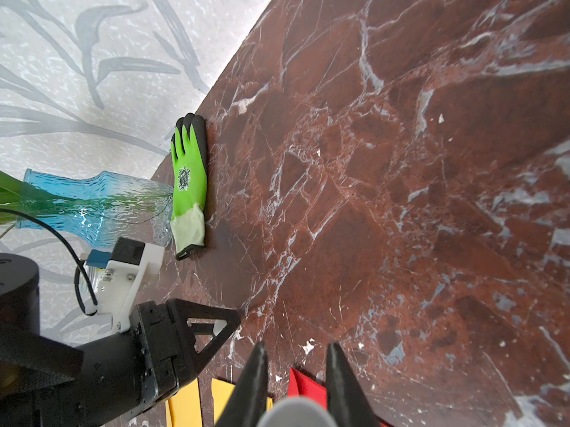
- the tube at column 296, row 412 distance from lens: 6.1 centimetres
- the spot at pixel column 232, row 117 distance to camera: 35.9 centimetres
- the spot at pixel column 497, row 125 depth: 13.7 centimetres
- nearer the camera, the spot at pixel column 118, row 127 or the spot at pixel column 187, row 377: the spot at pixel column 187, row 377
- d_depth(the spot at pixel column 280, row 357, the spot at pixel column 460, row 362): 9.7 centimetres
